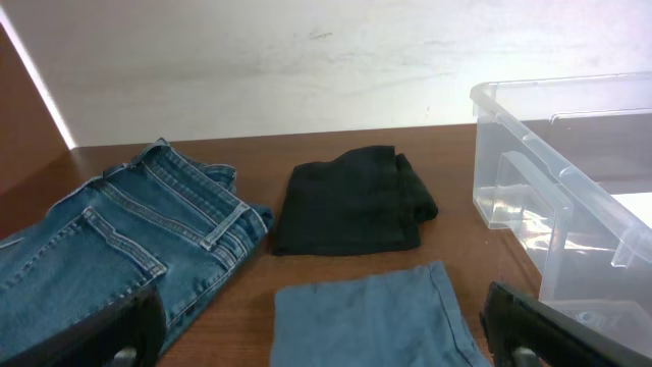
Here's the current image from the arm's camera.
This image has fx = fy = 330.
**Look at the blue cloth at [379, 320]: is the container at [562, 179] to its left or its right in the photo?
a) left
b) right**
b

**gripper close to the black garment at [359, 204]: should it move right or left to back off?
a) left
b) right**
a

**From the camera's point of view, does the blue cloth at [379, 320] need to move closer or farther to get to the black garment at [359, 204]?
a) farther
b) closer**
a

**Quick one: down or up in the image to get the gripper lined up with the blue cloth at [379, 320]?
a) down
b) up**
a

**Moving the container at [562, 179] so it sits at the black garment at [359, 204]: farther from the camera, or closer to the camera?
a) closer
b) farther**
b

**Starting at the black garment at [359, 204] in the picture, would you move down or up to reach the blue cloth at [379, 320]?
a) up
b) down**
b

